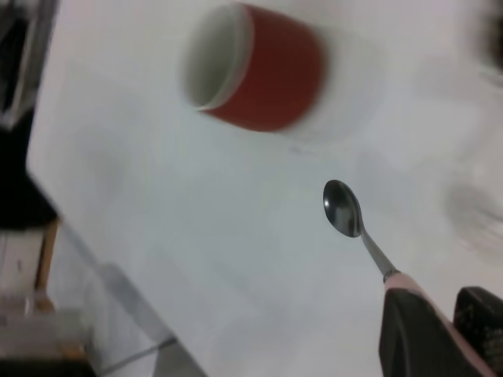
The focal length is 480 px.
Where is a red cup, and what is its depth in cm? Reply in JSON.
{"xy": [254, 63], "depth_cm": 33.0}
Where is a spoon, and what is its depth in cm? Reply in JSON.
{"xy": [341, 204], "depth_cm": 22.3}
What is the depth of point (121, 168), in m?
0.658
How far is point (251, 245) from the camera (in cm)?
44.6
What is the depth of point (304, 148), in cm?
40.2
